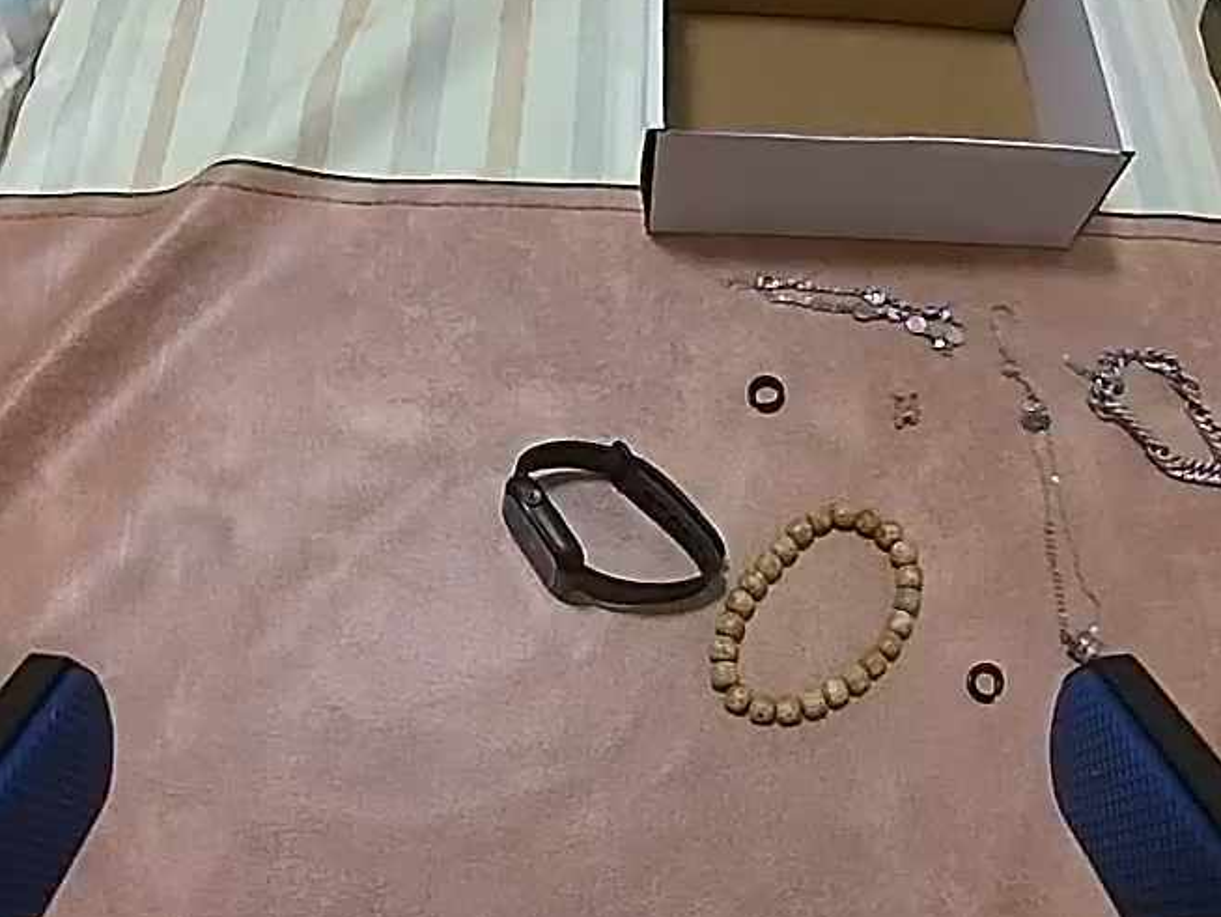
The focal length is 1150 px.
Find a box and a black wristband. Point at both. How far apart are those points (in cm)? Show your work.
Box: at (850, 68), depth ≈ 48.8 cm
Black wristband: at (540, 531), depth ≈ 39.3 cm
Gap across the image ≈ 22.9 cm
Depth gap = 48.8 - 39.3 = 9.5 cm
Straight-line distance = sqrt(gap across the image^2 + depth gap^2) = sqrt(22.9^2 + 9.5^2) = 24.8 cm
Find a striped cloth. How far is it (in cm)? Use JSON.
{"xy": [435, 8], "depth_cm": 49.4}
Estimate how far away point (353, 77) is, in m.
0.477
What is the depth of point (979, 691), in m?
0.372
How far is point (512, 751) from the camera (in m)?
0.366
